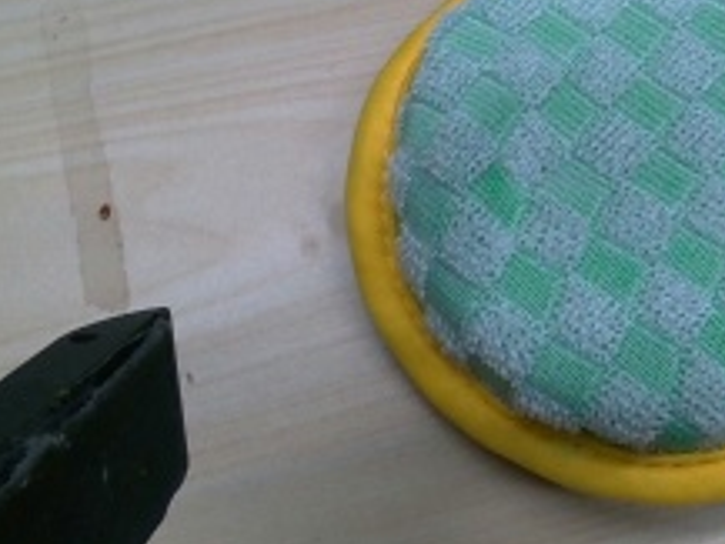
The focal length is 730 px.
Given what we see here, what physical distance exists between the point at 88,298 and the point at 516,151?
0.322 feet

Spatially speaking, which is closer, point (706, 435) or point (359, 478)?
point (706, 435)

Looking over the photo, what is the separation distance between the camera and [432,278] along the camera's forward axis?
0.432 feet

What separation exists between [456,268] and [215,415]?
6.2cm

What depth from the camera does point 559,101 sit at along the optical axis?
5.30 inches

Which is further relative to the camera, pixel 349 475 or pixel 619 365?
pixel 349 475

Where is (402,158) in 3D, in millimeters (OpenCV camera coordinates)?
(8, -21, 138)

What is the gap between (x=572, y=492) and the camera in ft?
0.465

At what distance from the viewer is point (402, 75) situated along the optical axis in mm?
155

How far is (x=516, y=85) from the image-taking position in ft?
0.444

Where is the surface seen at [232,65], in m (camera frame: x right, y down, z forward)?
(-0.030, -0.049, 0.181)

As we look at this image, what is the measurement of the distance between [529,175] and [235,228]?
70mm

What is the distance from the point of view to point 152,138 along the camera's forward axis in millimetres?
178

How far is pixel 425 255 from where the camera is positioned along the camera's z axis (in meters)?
0.133

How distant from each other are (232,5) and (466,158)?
0.284 feet

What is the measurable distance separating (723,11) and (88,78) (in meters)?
0.144

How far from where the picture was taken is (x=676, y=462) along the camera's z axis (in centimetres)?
12.8

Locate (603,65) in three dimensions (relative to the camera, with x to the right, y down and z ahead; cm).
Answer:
(4.7, -4.0, 13.6)

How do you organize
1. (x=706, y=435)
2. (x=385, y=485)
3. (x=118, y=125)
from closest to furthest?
(x=706, y=435), (x=385, y=485), (x=118, y=125)

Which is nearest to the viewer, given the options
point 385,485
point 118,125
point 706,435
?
point 706,435

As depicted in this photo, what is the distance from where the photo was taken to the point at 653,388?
0.395 ft

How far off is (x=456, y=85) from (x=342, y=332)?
2.24 inches

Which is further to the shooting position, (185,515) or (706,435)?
(185,515)
